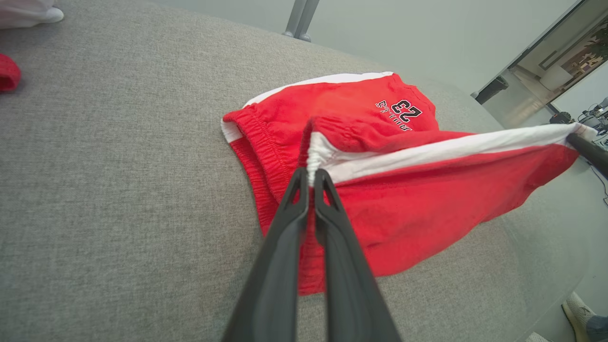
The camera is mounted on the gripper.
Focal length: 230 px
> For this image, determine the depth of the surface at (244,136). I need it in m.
I'd say 0.186 m.
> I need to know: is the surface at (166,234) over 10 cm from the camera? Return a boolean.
True
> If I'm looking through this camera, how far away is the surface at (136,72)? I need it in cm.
About 19.3 cm.
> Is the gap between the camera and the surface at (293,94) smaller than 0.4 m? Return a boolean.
True
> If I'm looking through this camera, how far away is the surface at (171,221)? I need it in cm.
Somewhere near 14.2 cm.
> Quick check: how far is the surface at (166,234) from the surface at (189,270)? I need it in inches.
The distance is about 1.0 in.
